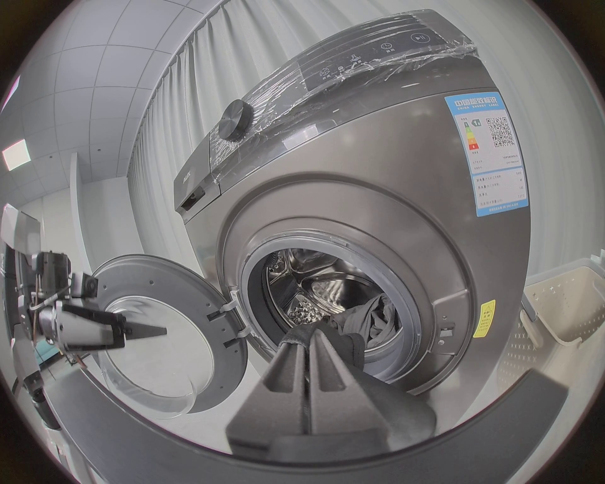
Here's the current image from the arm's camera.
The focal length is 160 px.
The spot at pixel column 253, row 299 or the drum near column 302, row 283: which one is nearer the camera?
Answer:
The spot at pixel column 253, row 299.
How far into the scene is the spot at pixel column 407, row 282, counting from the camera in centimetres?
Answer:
~16.3 cm.
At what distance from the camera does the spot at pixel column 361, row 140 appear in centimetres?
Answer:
~13.5 cm.
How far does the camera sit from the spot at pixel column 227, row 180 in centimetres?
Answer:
~23.3 cm.
